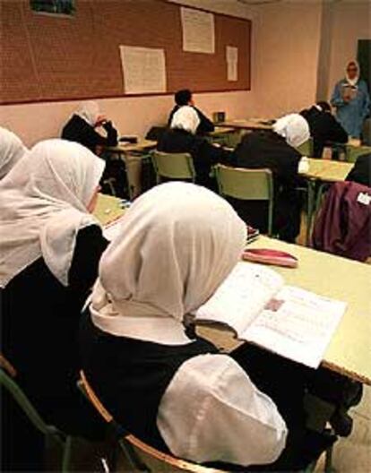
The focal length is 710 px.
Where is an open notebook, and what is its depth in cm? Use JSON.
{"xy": [273, 313], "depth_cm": 175.7}
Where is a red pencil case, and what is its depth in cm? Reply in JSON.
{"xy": [270, 257], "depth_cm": 207.9}
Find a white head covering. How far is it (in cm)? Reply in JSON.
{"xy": [166, 262], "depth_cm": 135.0}
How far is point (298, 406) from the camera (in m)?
1.693
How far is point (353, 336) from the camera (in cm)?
167.4
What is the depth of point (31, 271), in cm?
180.1
